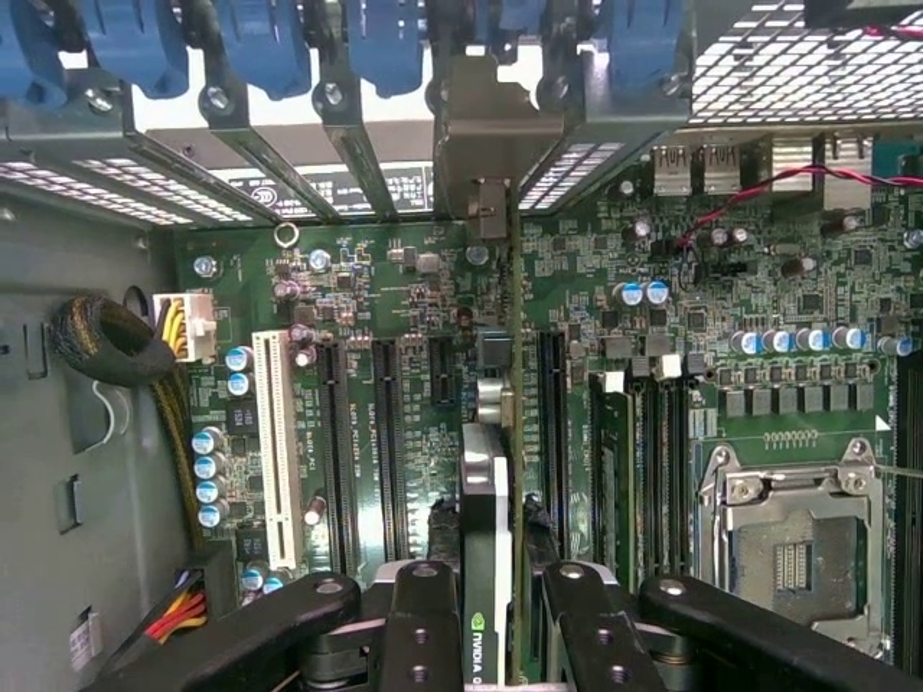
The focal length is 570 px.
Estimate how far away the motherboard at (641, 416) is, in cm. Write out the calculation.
Physical size ≈ 27.6 cm
Edge pixels: (192, 404), (900, 424)
Size in the image = √((900 − 192)² + (424 − 404)²) = 708 px
Depth = focal length × physical size / size in the image = 570 × 27.6 / 708 = 22.2 cm
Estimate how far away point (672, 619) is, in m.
0.093
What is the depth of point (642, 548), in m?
0.221
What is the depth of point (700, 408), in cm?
22.0
